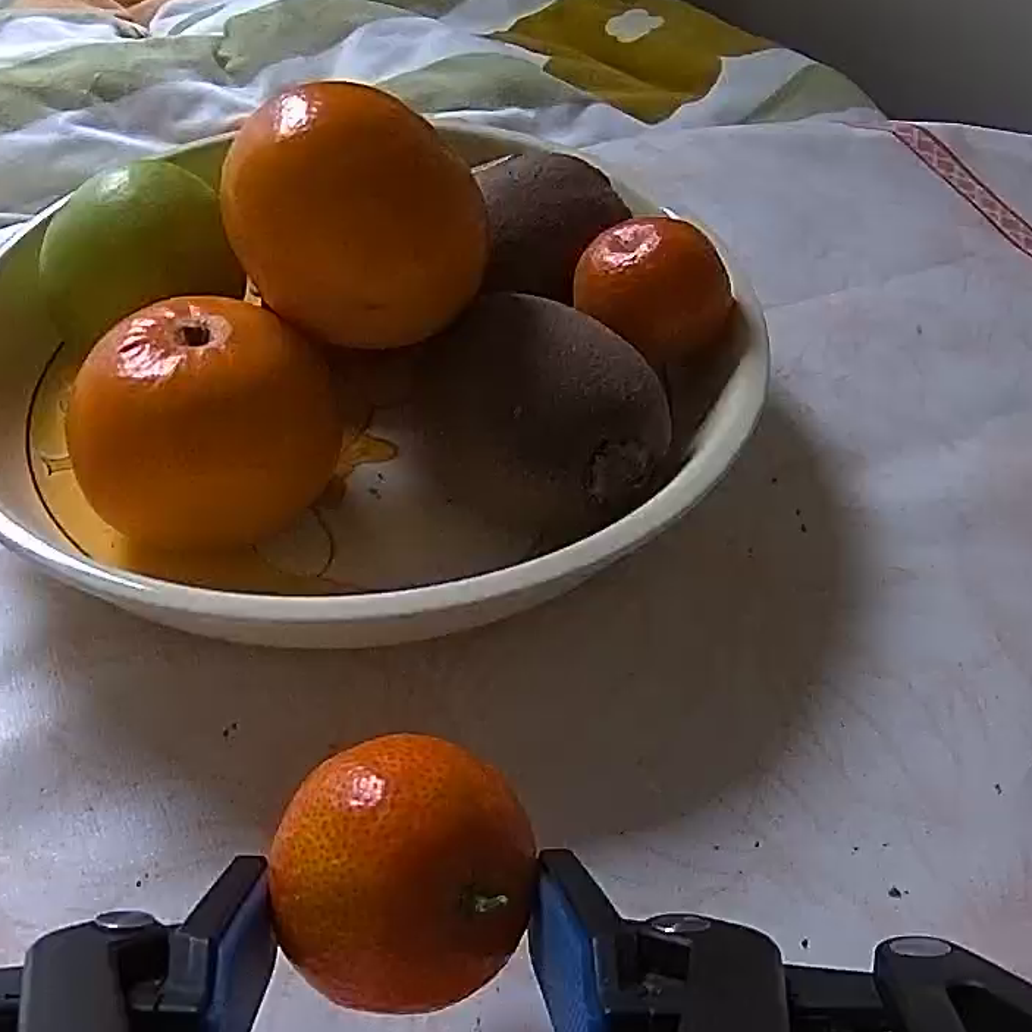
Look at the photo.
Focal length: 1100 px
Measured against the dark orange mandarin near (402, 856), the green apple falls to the left in the image.
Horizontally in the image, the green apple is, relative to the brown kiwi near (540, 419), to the left.
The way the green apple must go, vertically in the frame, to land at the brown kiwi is down.
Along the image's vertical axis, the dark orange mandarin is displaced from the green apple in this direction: down.
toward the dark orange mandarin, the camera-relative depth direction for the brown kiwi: closer
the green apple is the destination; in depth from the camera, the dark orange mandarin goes farther
